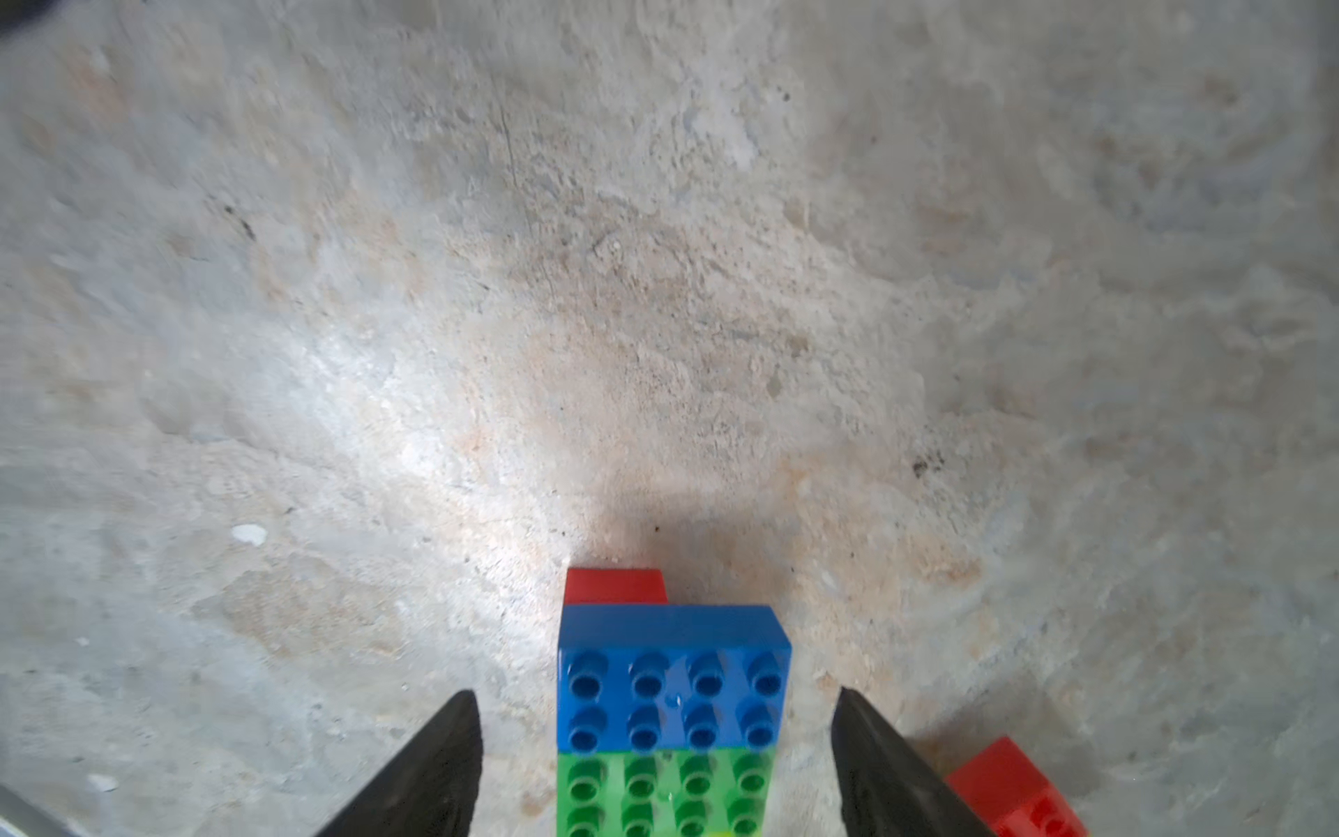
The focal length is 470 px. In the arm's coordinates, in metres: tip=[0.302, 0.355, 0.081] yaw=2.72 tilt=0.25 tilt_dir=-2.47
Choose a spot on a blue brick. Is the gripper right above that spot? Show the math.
Blue brick: pixel (670, 681)
Going straight down, the gripper lands at: (638, 603)
Gap right in the image ≈ 0.007 m
Gap up in the image ≈ -0.014 m
Image right, in the arm's axes = (cos(yaw), sin(yaw)) = (cos(2.72), sin(2.72)) = (-0.912, 0.409)
Image up, in the arm's axes = (-sin(yaw), cos(yaw)) = (-0.409, -0.912)
Move = gap right * image right + gap up * image up = 0.007 * (-0.912, 0.409) + (-0.014) * (-0.409, -0.912) = (-0.001, 0.016) m
Target = tip + move = (0.302, 0.355) + (-0.001, 0.016) = (0.301, 0.371) m
Length of the move = sqrt((-0.001)^2 + 0.016^2) = 0.016 m
Lined up (within 0.02 m)? 0.016 < 0.02, so yes
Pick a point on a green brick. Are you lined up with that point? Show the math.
Green brick: pixel (668, 794)
Going straight down, the gripper lands at: (638, 603)
Gap right in the image ≈ 0.008 m
Gap up in the image ≈ -0.051 m
Image right, in the arm's axes = (cos(yaw), sin(yaw)) = (cos(2.72), sin(2.72)) = (-0.912, 0.409)
Image up, in the arm's axes = (-sin(yaw), cos(yaw)) = (-0.409, -0.912)
Move = gap right * image right + gap up * image up = 0.008 * (-0.912, 0.409) + (-0.051) * (-0.409, -0.912) = (0.014, 0.050) m
Target = tip + move = (0.302, 0.355) + (0.014, 0.050) = (0.316, 0.405) m
Length of the move = sqrt(0.014^2 + 0.050^2) = 0.052 m
Lined up (within 0.02 m)? 0.052 >= 0.02, so no
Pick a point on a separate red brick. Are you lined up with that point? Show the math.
Separate red brick: pixel (1015, 789)
Going straight down, the gripper lands at: (638, 603)
Gap right in the image ≈ 0.125 m
Gap up in the image ≈ -0.069 m
Image right, in the arm's axes = (cos(yaw), sin(yaw)) = (cos(2.72), sin(2.72)) = (-0.912, 0.409)
Image up, in the arm's axes = (-sin(yaw), cos(yaw)) = (-0.409, -0.912)
Move = gap right * image right + gap up * image up = 0.125 * (-0.912, 0.409) + (-0.069) * (-0.409, -0.912) = (-0.086, 0.114) m
Target = tip + move = (0.302, 0.355) + (-0.086, 0.114) = (0.216, 0.469) m
Length of the move = sqrt((-0.086)^2 + 0.114^2) = 0.143 m
Lined up (within 0.02 m)? 0.143 >= 0.02, so no
